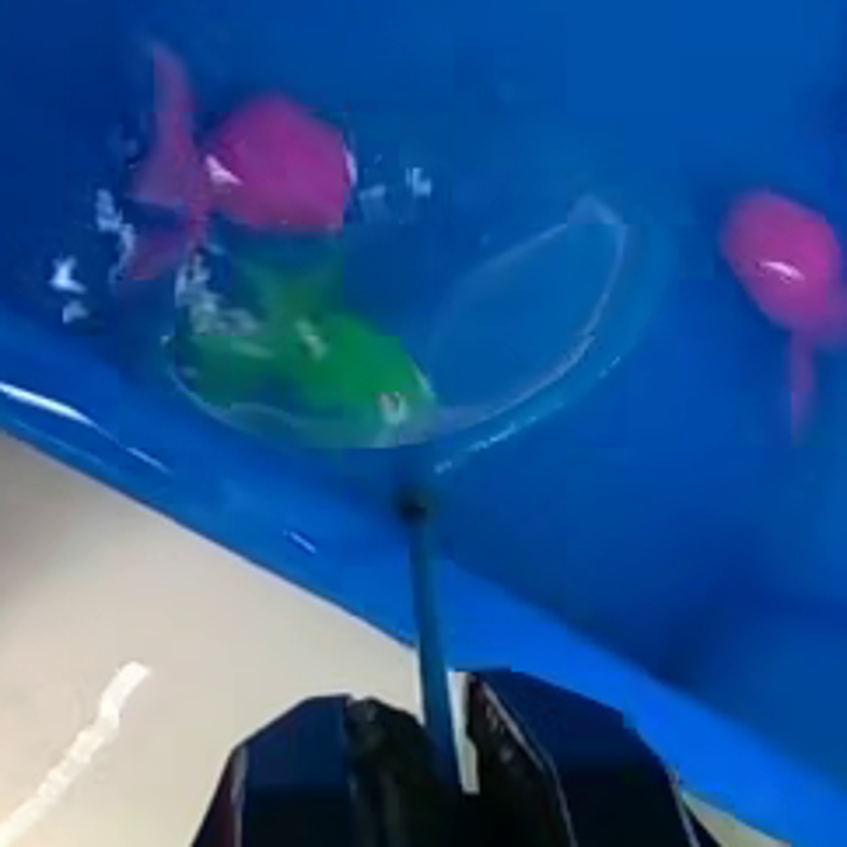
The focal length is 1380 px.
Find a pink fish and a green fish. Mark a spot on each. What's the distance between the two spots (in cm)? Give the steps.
Pink fish: pixel (267, 155), depth ≈ 19.1 cm
Green fish: pixel (313, 365), depth ≈ 20.4 cm
Difference across the image ≈ 2.8 cm
Depth difference = 20.4 − 19.1 = 1.3 cm
Straight-line distance = √(difference across the image² + depth difference²) = √(2.8² + 1.3²) = 3.1 cm
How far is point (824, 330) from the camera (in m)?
0.241
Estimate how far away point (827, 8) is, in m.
0.231
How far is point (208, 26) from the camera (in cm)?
18.8
